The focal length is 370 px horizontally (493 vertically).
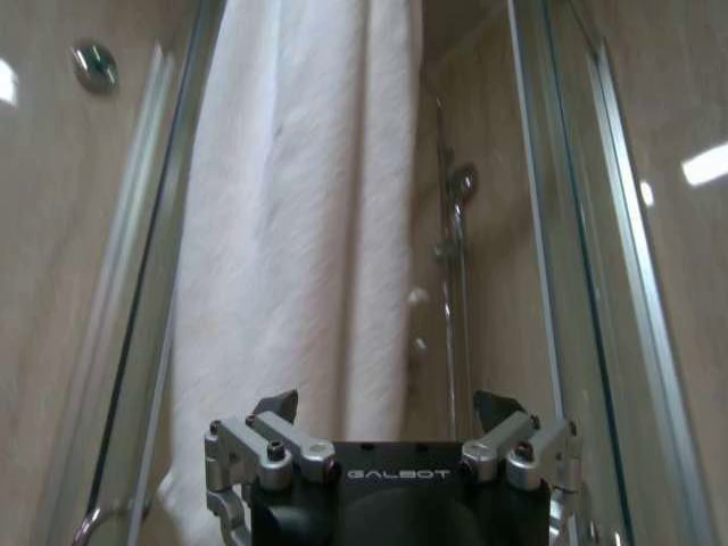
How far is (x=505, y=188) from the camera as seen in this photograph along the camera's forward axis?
1105mm

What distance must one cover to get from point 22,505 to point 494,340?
1.086m

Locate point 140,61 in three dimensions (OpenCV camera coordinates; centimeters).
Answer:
(-63.4, -44.5, 102.0)

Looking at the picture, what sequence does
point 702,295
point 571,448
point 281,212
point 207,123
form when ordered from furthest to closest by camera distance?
point 702,295 > point 207,123 > point 281,212 > point 571,448

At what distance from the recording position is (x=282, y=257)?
1.069ft

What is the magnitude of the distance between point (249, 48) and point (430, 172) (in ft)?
3.125

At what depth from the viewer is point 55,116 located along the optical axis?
86.6 centimetres

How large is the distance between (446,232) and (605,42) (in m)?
0.563

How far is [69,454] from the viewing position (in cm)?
73.8

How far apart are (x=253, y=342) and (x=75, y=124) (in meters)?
0.890

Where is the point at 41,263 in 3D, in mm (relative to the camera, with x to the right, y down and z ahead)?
(-718, -20, 803)

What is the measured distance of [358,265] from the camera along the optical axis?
0.332 m

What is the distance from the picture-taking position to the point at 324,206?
1.064 ft

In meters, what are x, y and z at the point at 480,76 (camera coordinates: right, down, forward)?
(0.385, -0.514, 1.269)

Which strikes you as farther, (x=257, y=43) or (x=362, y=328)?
(x=257, y=43)

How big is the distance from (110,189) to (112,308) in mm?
229

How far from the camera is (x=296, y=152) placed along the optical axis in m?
0.356

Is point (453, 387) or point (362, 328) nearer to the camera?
point (362, 328)

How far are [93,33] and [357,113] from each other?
98.6 cm

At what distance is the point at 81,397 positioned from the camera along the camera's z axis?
779 mm

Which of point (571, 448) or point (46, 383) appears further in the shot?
point (46, 383)

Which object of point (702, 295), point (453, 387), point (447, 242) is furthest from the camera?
point (447, 242)

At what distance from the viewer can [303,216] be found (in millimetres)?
327
